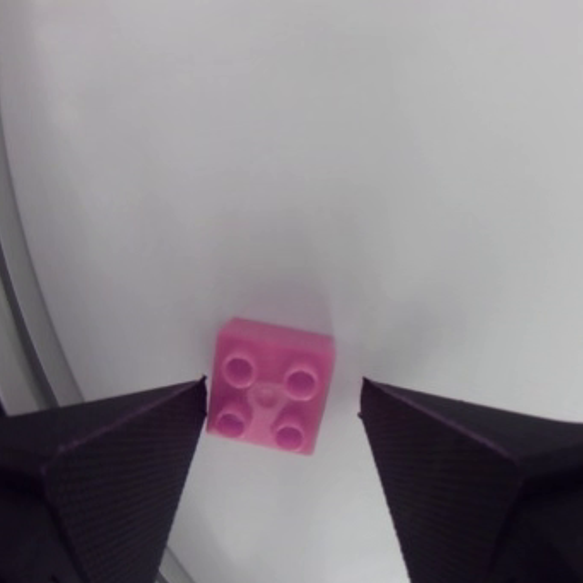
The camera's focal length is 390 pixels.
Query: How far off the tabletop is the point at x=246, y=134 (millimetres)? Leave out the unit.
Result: 0
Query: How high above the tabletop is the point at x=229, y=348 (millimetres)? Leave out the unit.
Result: 20
